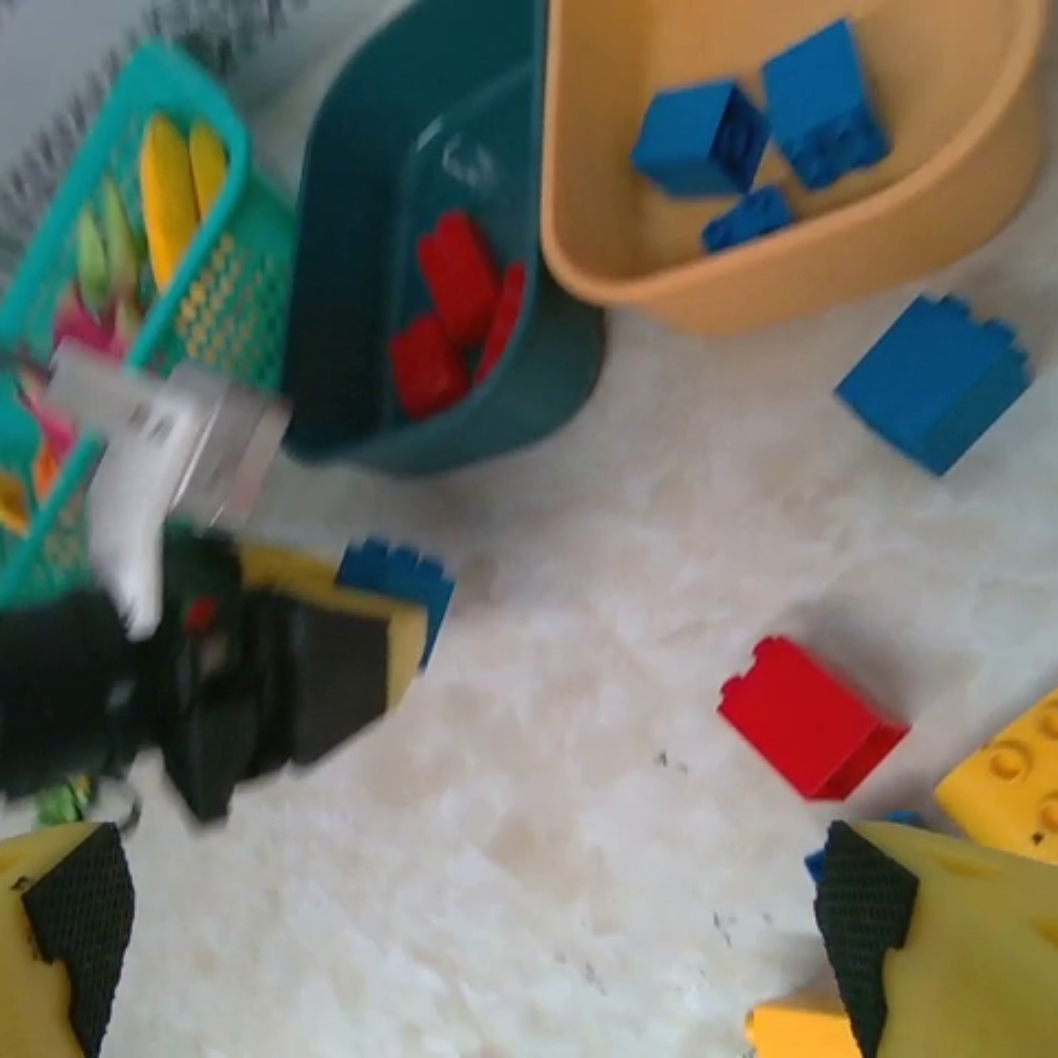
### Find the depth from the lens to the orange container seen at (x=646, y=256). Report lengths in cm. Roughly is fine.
36 cm

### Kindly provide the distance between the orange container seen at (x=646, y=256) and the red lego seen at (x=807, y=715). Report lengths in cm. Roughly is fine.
20 cm

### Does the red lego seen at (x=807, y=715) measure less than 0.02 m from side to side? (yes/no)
no

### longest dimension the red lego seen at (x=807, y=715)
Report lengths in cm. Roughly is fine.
5 cm

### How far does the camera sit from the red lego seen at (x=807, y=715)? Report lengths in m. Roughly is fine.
0.25 m

